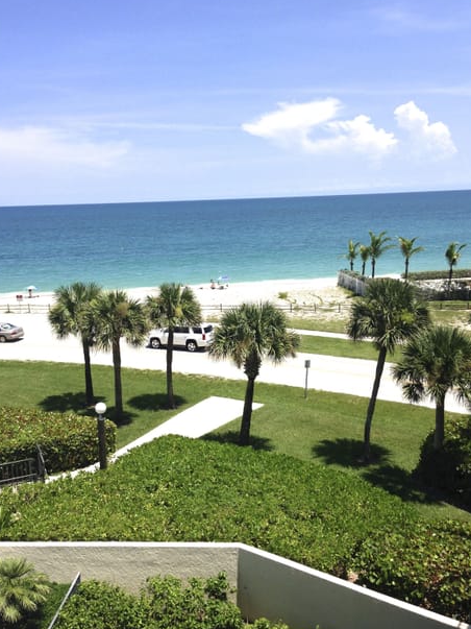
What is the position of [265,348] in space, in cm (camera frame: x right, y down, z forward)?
(98, 114, 1705)

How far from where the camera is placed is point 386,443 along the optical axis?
18932 mm

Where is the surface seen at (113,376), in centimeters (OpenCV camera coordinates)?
(-632, 318, 2661)

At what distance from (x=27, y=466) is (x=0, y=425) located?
2.02m

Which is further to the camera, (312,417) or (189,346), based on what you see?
(189,346)

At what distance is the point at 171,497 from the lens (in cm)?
1231

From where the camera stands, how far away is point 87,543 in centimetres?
1018

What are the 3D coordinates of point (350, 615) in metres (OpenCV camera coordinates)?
(2.03, 5.32, 9.05)

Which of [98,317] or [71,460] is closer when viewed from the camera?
[71,460]

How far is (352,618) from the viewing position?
9034 mm

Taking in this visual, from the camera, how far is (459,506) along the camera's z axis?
14.5 metres

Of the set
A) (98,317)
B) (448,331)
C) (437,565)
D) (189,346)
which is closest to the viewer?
(437,565)

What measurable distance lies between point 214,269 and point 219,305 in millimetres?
31987

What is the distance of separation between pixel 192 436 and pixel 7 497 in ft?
25.5

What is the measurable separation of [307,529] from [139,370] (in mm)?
17999

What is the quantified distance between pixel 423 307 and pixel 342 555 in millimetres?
9912

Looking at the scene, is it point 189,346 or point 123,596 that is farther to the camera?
point 189,346

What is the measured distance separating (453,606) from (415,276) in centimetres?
4761

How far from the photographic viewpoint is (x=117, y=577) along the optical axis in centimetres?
1032

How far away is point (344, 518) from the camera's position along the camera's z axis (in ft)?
37.6

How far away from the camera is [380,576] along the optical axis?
29.7 ft

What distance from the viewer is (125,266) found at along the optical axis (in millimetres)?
79963

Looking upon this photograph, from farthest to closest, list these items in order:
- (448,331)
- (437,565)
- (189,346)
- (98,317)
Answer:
1. (189,346)
2. (98,317)
3. (448,331)
4. (437,565)
